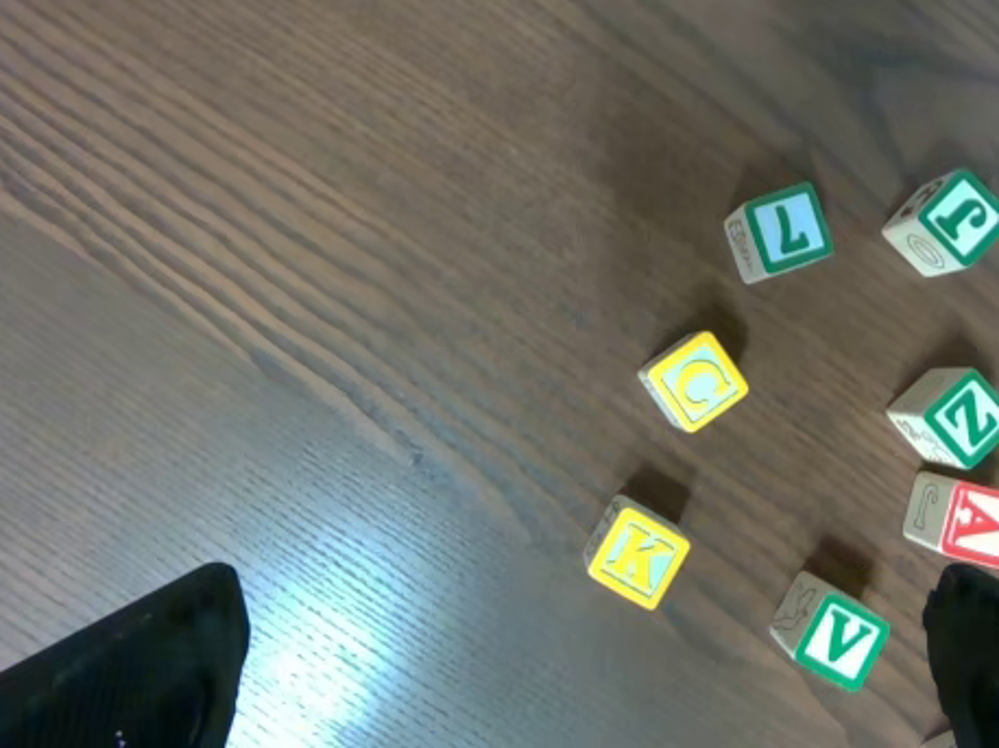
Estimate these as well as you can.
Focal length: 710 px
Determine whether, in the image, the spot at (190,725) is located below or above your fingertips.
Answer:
The spot at (190,725) appears below the fingertips in the image.
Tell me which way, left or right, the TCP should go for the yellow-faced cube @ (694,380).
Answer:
To reach the yellow-faced cube @ (694,380), the hand has to go right.
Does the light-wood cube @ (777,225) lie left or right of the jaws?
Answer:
In this image, the light-wood cube @ (777,225) sits on the gripper's right.
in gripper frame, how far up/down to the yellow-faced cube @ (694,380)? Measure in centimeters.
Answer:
The gripper's vertical error to the yellow-faced cube @ (694,380), expressed in its own frame, is 5.7 cm down.
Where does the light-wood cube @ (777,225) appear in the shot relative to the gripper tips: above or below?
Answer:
The light-wood cube @ (777,225) appears above the gripper tips in the shot.
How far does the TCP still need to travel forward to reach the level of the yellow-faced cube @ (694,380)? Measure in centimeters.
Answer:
The axial distance from the jaws to the yellow-faced cube @ (694,380) is 17.2 cm.
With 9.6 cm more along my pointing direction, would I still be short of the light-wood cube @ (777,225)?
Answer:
Yes
